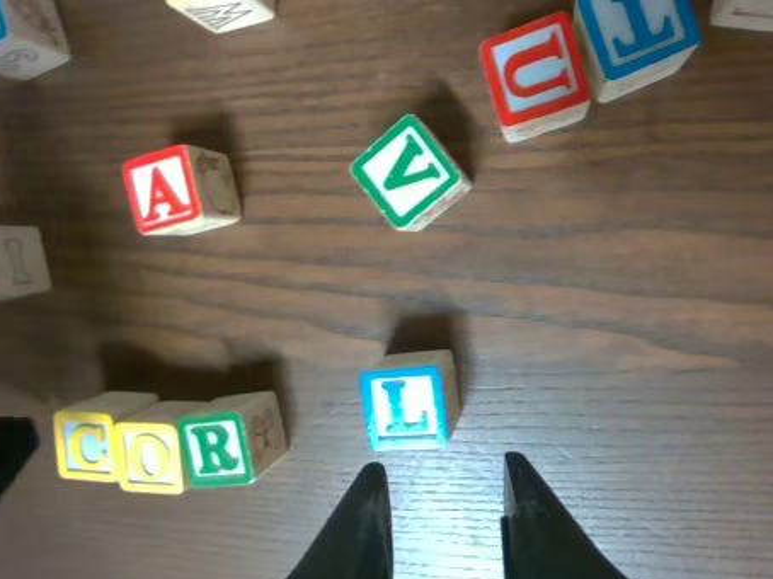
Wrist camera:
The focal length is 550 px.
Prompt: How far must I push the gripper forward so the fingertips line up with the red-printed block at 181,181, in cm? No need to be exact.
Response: 14 centimeters

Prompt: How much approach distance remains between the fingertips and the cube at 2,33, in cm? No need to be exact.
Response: 17 centimeters

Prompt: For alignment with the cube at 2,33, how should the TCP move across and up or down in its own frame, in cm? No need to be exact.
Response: left by 17 centimeters; up by 8 centimeters

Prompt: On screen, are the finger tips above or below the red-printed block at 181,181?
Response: below

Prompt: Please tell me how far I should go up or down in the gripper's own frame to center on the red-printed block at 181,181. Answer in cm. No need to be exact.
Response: up by 3 centimeters

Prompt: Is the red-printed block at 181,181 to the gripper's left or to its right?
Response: left

